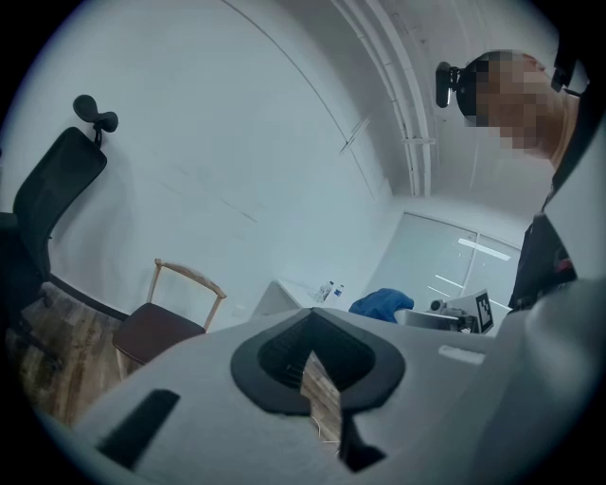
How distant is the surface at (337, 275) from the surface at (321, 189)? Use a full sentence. The 3D distance between the surface at (321, 189) and the surface at (337, 275) comes to 1.08 m.
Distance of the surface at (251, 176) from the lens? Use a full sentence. The distance from the camera to the surface at (251, 176) is 0.83 m.
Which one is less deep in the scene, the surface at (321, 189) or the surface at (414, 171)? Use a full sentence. When the surface at (321, 189) and the surface at (414, 171) are compared by distance to the camera, the closer is the surface at (321, 189).
